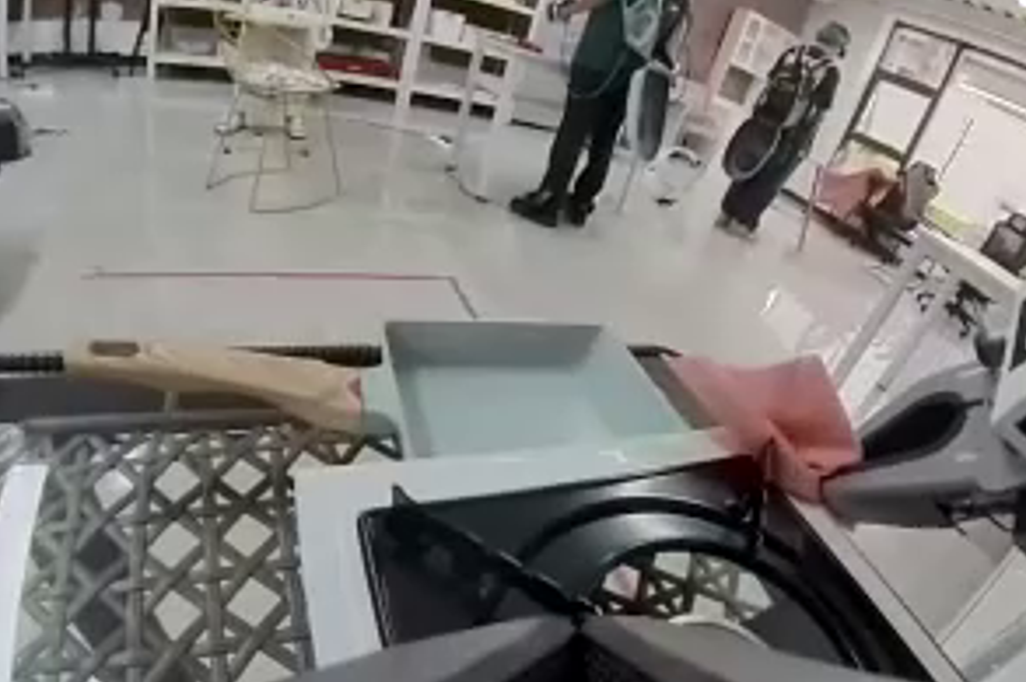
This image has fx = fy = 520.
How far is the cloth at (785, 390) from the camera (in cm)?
29.5
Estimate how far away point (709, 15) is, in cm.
490.7
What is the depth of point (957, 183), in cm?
434.4
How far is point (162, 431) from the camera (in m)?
0.279
